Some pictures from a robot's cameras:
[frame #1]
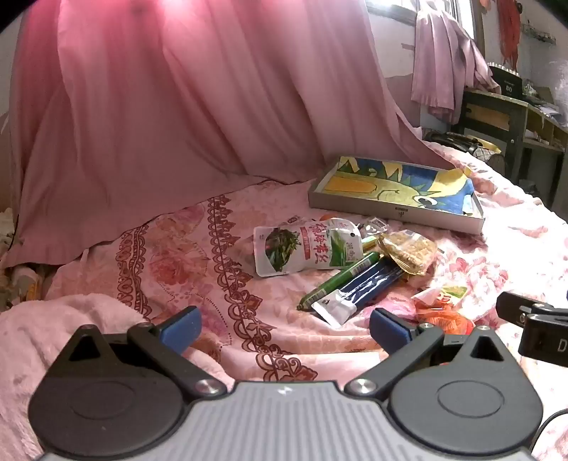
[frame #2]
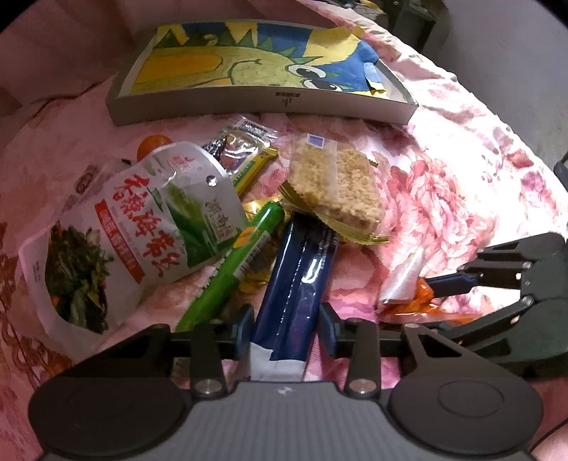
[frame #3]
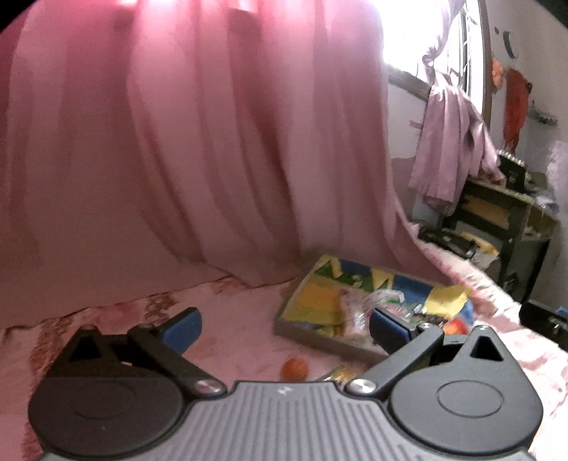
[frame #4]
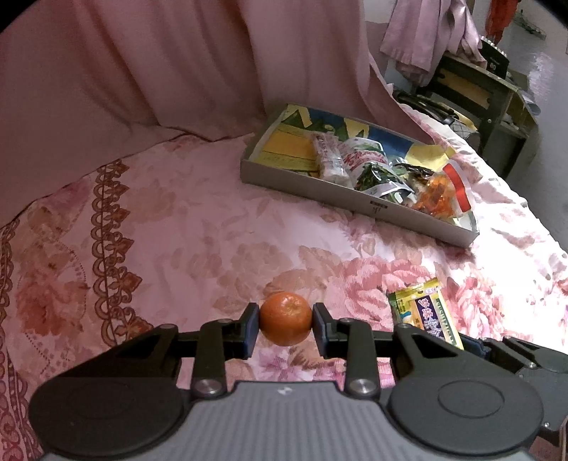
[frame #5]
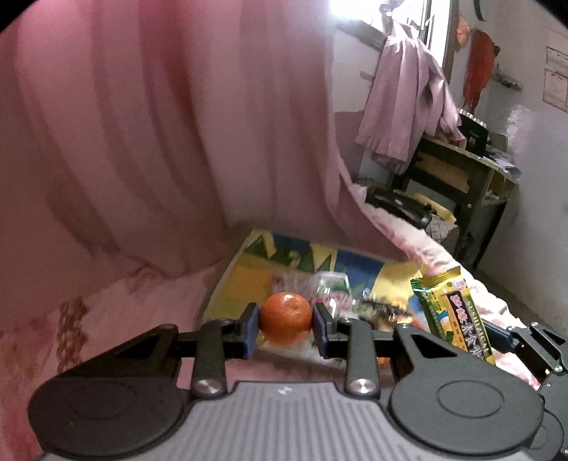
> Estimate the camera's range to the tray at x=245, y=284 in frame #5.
About 42.3 centimeters.
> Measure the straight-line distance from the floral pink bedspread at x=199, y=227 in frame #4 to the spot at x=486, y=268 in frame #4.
About 40.6 centimeters.
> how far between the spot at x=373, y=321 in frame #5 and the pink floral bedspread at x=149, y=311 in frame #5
About 33.4 centimeters.
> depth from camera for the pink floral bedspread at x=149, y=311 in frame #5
About 33.5 centimeters.
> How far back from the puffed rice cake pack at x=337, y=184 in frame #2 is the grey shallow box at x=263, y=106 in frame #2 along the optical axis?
About 5.7 centimeters.
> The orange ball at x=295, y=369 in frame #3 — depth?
About 31.0 centimeters.
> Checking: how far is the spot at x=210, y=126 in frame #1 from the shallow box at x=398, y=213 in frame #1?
About 47.2 centimeters.
